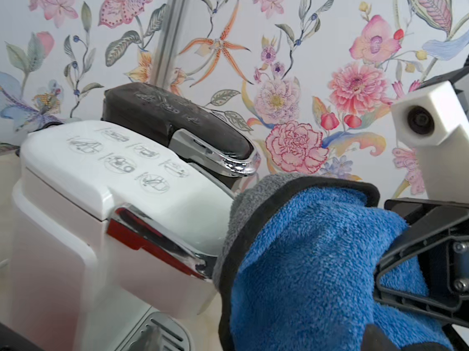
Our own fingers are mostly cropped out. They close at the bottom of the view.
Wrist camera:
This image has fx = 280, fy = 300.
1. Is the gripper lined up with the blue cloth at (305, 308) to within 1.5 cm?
No.
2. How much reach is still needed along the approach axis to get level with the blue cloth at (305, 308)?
0.028 m.
